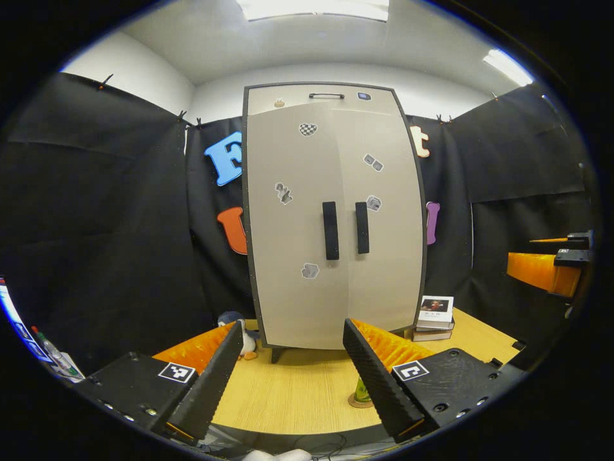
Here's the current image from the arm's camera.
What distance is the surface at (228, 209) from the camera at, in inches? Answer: 41.8 inches.
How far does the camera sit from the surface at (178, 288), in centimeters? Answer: 86.7 centimeters.
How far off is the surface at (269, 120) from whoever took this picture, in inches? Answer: 19.0 inches.
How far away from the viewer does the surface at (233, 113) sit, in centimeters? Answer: 137.5 centimeters.
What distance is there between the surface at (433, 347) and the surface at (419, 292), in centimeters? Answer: 31.1 centimeters.
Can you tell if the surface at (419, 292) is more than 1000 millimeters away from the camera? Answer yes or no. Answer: No.
